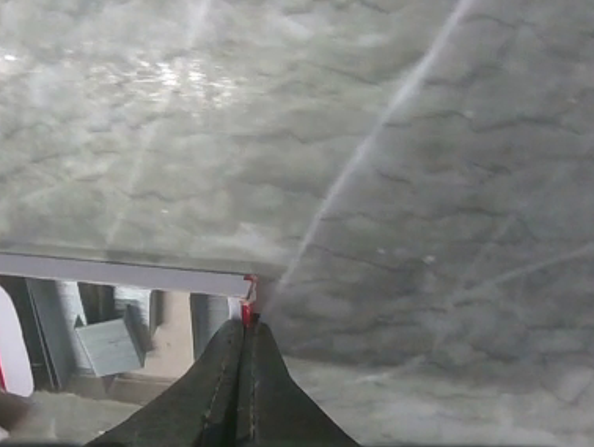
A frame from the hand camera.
point <483, 378> distance from viewpoint (millimeters)	149
d(point <225, 184>, point <564, 430>) (millimeters)	104
depth separation point <288, 71> to point <564, 430> (millimeters)	36
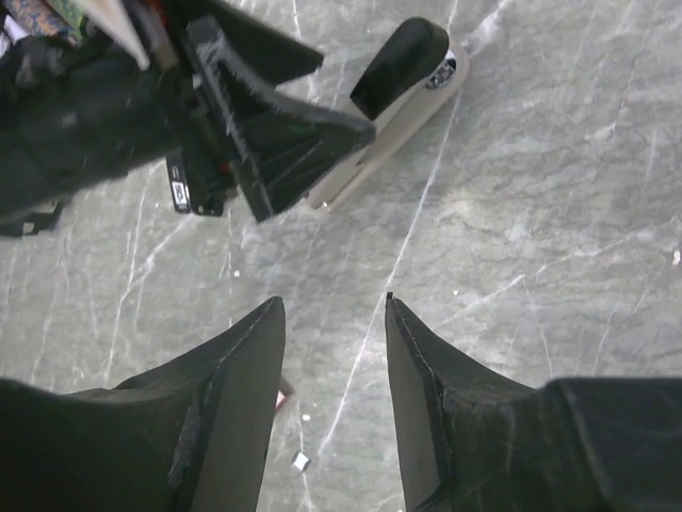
point <360, 368> distance from viewpoint (millimeters)	334
d(point <27, 458>, point <544, 336>) (millimeters)	284
depth separation point <596, 126> to point <189, 211> (millimeters)	120
